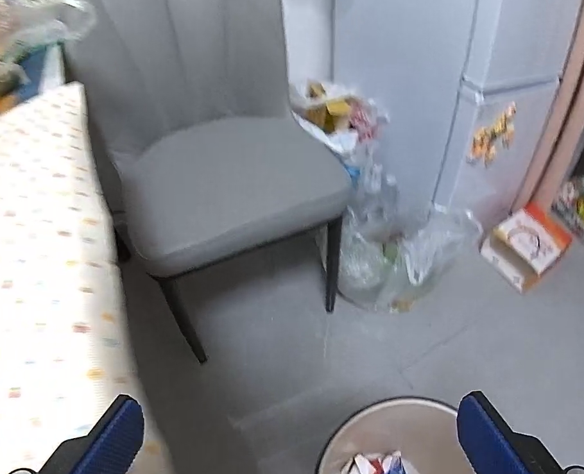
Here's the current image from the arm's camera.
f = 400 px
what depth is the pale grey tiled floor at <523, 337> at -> about 97.7 cm
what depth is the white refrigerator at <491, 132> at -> about 85.4 cm
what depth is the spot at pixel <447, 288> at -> about 110.0 cm
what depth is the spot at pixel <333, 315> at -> about 105.4 cm
